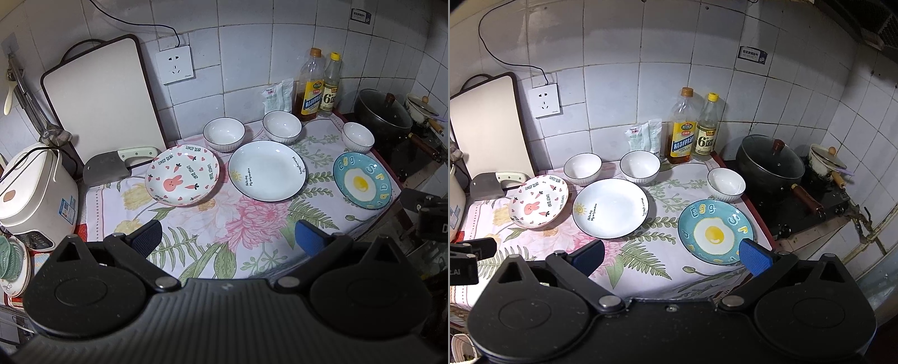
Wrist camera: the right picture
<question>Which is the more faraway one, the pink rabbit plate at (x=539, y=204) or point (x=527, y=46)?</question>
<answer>The more distant is the pink rabbit plate at (x=539, y=204).</answer>
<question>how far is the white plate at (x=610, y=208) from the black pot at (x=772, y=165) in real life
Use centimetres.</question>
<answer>I get 50.9 centimetres.</answer>
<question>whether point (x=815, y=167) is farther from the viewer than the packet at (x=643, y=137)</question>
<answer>Yes.</answer>
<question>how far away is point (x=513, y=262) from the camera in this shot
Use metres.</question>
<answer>It's roughly 0.068 metres from the lens.</answer>
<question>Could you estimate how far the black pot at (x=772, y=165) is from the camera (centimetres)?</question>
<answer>Roughly 60.7 centimetres.</answer>
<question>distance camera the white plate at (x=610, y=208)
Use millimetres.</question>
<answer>It's roughly 554 millimetres from the lens.</answer>
